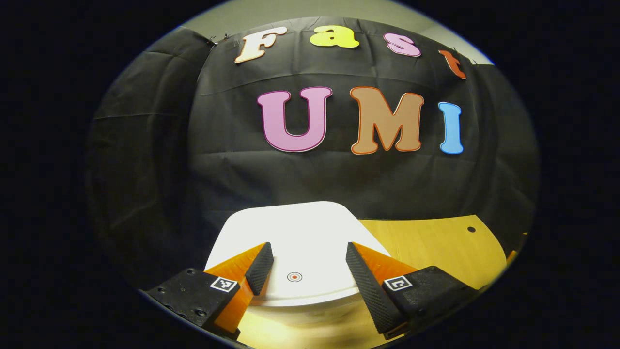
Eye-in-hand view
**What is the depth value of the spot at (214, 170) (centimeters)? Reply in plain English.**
The spot at (214, 170) sits 67.3 cm from the camera.

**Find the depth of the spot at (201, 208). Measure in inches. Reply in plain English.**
The camera is separated from the spot at (201, 208) by 27.8 in.

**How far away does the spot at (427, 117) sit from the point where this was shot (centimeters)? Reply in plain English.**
Looking through the camera, the spot at (427, 117) is about 45.8 cm away.

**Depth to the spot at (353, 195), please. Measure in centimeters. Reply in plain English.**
The spot at (353, 195) appears at a camera distance of 65.4 cm.

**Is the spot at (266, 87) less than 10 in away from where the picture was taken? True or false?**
False

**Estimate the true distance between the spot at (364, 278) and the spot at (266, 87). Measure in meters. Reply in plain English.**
The spot at (364, 278) and the spot at (266, 87) are 0.739 m apart.

